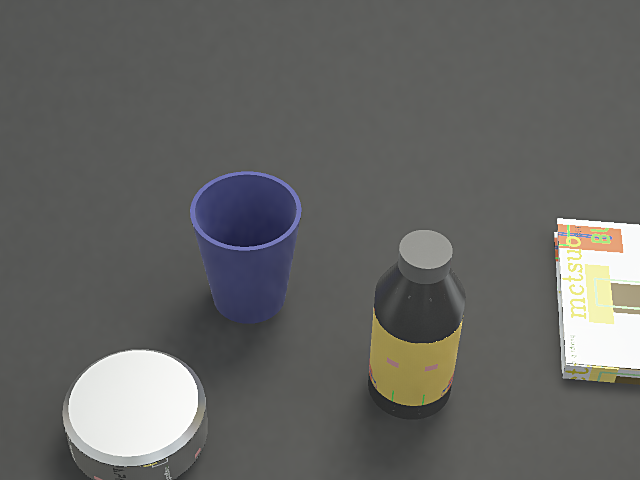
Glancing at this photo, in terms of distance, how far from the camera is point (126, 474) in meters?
0.684

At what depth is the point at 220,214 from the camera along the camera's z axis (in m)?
0.782

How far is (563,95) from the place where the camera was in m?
0.960

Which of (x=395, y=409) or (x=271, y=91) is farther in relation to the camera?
(x=271, y=91)

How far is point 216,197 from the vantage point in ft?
2.531

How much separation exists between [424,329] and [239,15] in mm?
449

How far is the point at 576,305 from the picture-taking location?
78.8 centimetres

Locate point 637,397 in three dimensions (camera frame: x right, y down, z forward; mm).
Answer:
(203, 101, 756)

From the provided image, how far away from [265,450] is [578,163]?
1.146 ft

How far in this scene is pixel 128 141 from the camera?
0.914m

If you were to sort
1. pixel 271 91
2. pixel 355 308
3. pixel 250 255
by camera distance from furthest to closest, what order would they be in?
pixel 271 91 → pixel 355 308 → pixel 250 255

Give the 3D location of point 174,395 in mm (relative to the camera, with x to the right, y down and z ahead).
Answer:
(-87, 93, 708)

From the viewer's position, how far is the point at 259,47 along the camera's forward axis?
0.997 m

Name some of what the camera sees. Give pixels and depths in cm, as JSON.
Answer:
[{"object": "bottle", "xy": [416, 328], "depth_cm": 67.6}, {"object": "can", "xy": [136, 417], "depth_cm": 69.6}]

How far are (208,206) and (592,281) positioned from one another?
26.5 cm

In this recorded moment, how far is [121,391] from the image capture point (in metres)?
0.709

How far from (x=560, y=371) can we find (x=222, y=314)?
0.227 meters
